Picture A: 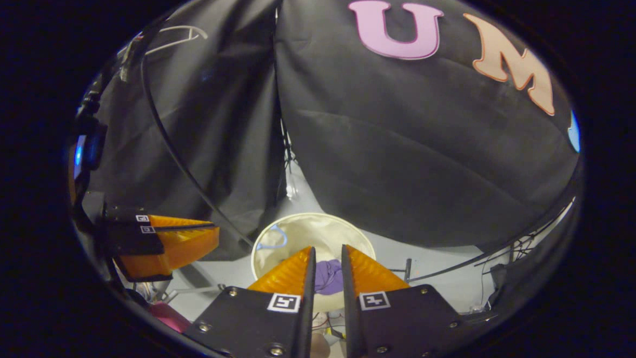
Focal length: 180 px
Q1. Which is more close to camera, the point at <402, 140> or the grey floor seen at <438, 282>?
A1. The point at <402, 140>

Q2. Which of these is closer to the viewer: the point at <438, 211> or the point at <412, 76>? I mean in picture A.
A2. The point at <412, 76>

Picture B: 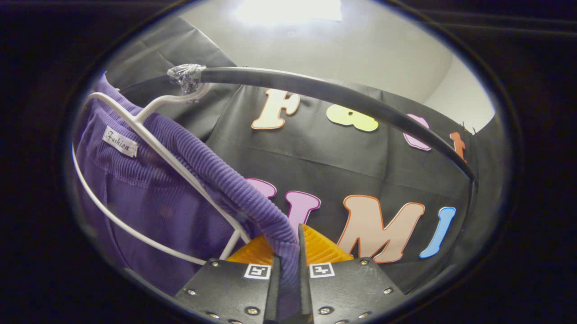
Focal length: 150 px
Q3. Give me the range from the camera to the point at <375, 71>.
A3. 92.8 cm

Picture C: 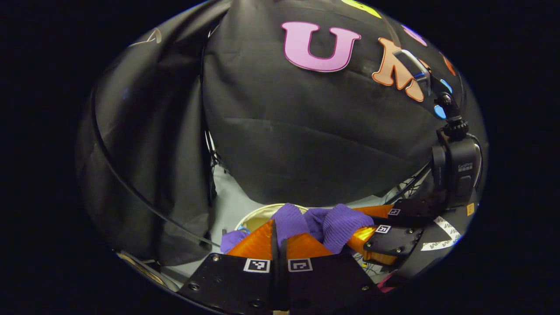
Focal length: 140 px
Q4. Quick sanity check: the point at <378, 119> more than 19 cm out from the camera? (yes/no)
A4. Yes

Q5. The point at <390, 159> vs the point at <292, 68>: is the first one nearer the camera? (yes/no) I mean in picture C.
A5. No

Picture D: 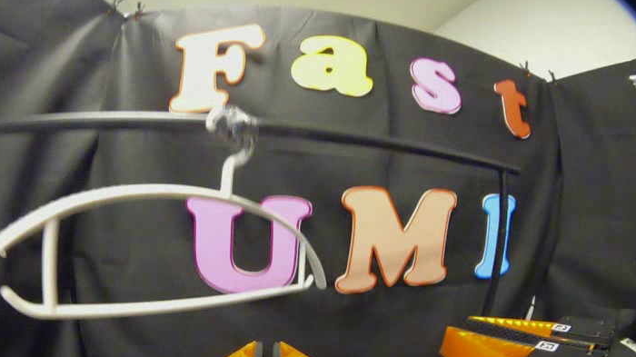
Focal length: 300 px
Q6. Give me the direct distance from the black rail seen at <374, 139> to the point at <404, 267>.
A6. 50.2 cm

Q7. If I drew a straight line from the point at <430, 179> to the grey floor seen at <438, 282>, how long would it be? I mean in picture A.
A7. 50.9 cm

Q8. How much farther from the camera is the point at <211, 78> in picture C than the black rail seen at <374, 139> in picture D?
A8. 14.3 cm

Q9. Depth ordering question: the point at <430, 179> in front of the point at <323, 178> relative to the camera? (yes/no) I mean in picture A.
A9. Yes

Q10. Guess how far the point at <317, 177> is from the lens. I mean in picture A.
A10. 60.0 cm

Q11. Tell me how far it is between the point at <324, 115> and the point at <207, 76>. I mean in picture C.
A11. 49.5 cm

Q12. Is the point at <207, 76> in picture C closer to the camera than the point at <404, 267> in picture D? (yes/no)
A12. Yes

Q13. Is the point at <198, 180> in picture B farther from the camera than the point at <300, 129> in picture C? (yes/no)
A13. No

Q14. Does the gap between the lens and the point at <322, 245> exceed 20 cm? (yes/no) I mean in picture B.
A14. No

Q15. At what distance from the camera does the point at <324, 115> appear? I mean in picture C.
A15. 45.1 cm

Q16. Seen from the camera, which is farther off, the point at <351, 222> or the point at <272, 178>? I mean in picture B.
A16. The point at <272, 178>

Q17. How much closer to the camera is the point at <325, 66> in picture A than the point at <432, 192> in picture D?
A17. 35.0 cm

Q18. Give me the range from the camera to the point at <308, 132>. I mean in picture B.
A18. 56.9 cm

